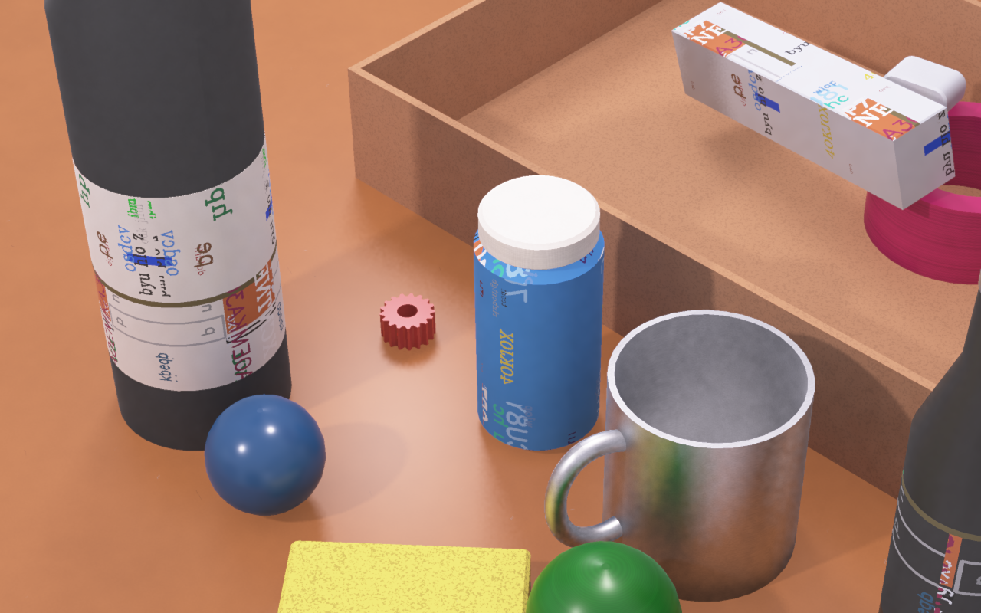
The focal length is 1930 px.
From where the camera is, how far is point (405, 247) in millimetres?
1072

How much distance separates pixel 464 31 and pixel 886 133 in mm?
273

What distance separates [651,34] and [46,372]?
0.459 m

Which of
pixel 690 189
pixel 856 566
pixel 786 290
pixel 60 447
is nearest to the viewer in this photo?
pixel 856 566

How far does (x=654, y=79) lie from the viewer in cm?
119.3

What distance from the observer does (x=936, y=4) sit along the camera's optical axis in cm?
113.8

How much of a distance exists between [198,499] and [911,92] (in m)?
0.421

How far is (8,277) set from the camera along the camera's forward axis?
105.6 centimetres

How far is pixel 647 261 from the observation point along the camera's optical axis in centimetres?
96.6

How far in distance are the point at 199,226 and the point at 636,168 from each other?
13.33 inches

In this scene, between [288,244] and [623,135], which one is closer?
[288,244]

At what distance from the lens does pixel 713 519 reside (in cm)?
83.5

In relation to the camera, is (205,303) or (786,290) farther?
(786,290)

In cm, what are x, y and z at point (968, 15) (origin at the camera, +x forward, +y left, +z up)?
(112.5, -27.9, 17.0)

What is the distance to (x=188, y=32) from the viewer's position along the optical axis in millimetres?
804

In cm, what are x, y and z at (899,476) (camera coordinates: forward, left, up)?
(90.8, -19.3, -8.0)

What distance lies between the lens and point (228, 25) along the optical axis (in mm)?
817
